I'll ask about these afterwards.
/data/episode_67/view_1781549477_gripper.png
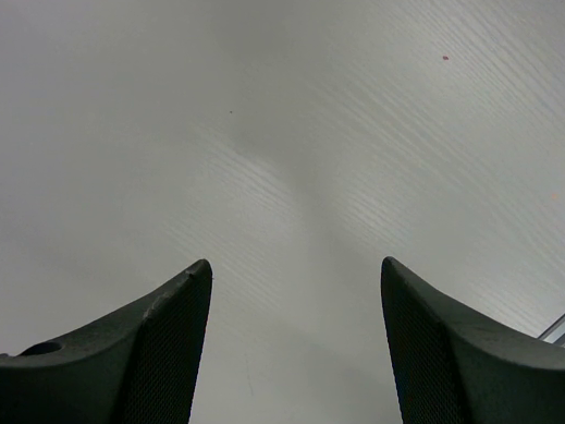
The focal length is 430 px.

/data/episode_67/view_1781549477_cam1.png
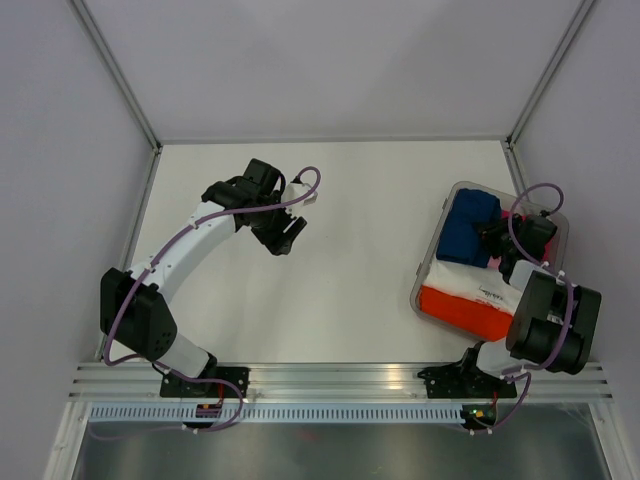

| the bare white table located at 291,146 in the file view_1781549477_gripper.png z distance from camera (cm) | 27.8 |
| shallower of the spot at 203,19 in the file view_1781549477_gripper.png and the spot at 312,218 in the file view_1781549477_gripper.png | spot at 203,19 in the file view_1781549477_gripper.png |
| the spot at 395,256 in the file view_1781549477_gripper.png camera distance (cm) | 30.6 |
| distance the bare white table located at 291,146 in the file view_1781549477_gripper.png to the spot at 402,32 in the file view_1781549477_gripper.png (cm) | 9.6 |
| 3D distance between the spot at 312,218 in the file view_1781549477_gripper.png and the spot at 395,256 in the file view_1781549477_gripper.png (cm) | 6.7 |
